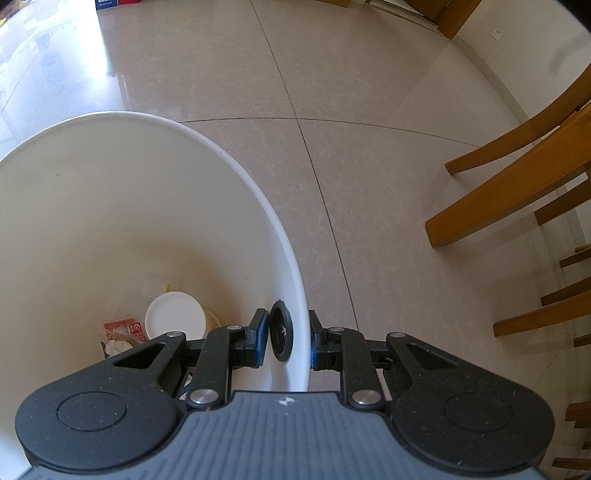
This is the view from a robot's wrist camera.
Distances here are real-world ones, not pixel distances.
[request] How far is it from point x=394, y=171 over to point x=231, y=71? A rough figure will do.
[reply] 0.43 metres
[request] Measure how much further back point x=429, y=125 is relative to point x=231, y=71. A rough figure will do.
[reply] 0.14 metres
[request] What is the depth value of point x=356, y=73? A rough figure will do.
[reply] 0.63 metres
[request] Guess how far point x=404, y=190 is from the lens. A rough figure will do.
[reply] 0.52 metres
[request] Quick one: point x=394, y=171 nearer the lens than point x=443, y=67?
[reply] Yes
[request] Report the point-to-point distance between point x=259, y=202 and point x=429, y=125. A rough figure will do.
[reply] 0.75 metres
